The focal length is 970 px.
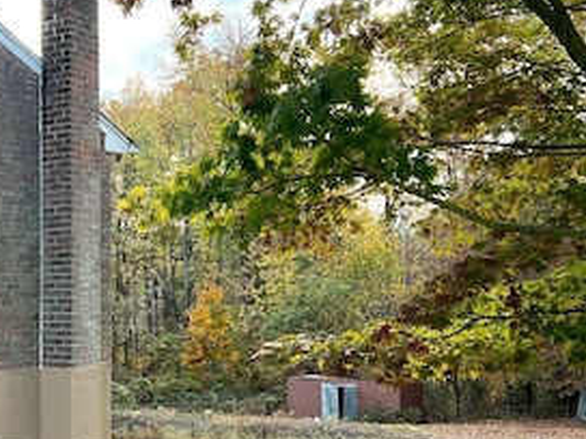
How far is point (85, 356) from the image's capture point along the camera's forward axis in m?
11.6

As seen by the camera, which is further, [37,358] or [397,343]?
[37,358]

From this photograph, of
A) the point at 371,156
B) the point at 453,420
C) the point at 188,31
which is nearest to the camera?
the point at 371,156

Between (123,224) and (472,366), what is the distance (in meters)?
41.6

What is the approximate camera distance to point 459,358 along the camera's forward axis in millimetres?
7609

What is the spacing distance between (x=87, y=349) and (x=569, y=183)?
21.1ft

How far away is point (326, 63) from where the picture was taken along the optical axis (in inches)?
287

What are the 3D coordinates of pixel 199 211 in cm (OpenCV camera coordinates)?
(-65, -5, 675)

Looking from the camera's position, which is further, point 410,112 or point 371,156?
point 410,112

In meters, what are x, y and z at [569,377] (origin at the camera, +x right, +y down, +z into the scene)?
(10.74, 6.26, 40.52)

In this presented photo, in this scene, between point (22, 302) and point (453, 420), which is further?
point (453, 420)

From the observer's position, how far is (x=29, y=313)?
11.4 m

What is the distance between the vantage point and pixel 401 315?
7683 millimetres

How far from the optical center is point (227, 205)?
6.84 metres

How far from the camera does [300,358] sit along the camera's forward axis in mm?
7768

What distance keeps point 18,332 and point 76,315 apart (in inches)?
28.6

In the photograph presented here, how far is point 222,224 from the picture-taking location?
6964mm

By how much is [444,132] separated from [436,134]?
0.10 metres

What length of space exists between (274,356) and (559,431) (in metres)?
31.1

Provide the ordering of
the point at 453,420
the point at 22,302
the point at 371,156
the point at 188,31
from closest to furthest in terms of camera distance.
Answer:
1. the point at 371,156
2. the point at 188,31
3. the point at 22,302
4. the point at 453,420

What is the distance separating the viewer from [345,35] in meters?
7.83

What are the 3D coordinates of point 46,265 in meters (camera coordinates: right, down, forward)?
(-3.00, 0.57, 11.58)

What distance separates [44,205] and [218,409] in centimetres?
2931
